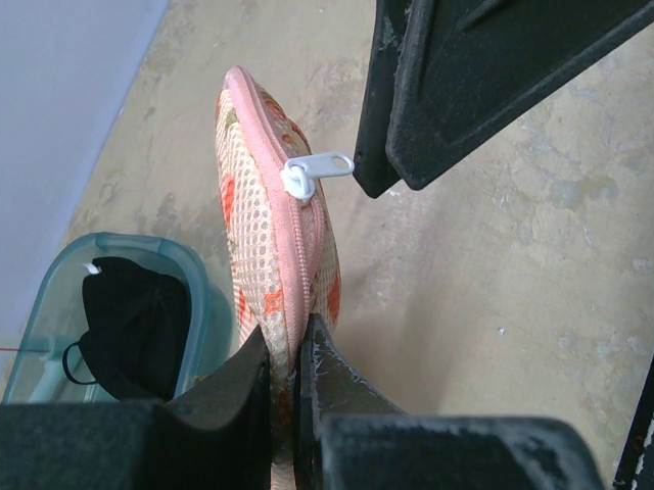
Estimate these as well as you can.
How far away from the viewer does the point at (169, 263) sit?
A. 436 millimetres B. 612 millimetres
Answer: A.
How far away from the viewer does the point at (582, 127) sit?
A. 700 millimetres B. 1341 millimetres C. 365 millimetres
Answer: C.
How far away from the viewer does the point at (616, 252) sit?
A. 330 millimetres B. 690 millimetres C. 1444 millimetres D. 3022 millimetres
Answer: A.
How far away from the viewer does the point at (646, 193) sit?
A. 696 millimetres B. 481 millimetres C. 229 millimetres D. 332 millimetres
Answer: D.
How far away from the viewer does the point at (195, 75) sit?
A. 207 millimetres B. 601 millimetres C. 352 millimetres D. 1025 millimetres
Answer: B.
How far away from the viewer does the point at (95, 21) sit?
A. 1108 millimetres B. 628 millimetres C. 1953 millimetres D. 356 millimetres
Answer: B.
